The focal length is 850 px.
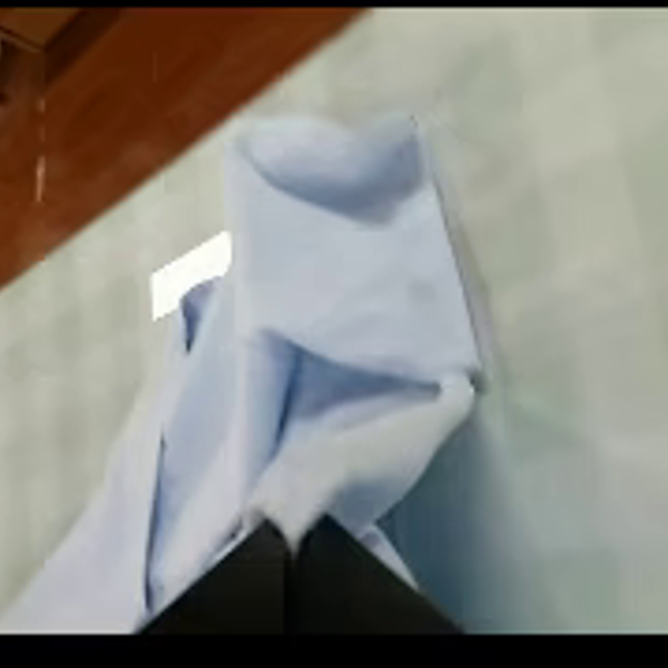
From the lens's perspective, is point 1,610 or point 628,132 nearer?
point 628,132

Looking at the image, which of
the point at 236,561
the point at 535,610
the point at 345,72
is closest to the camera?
the point at 236,561

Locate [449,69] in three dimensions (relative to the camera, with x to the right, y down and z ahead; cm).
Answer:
(5.8, -13.3, 44.0)

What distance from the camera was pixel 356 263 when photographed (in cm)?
44.3

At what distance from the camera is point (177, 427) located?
49.6 centimetres

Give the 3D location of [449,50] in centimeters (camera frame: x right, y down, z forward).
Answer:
(5.8, -14.3, 44.2)

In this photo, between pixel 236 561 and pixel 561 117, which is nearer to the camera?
pixel 236 561

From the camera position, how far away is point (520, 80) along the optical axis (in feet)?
1.353

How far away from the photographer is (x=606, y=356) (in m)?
0.365

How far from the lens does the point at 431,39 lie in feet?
1.479

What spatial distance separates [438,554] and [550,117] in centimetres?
20.7

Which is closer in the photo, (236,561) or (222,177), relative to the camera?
(236,561)

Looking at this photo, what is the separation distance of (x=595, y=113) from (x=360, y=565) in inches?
11.34

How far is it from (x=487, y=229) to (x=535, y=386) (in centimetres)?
8.1

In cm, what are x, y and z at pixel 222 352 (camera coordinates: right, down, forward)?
(-6.4, 1.1, 48.5)

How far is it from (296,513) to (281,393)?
251 mm

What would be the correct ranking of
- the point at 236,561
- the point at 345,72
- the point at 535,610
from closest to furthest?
1. the point at 236,561
2. the point at 535,610
3. the point at 345,72

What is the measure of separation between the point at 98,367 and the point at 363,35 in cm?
29.9

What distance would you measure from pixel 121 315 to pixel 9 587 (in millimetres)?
232

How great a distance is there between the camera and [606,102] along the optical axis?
0.382 m

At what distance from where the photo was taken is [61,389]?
0.645m

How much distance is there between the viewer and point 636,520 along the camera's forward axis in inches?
13.50

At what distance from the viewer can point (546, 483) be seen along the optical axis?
37.1 centimetres
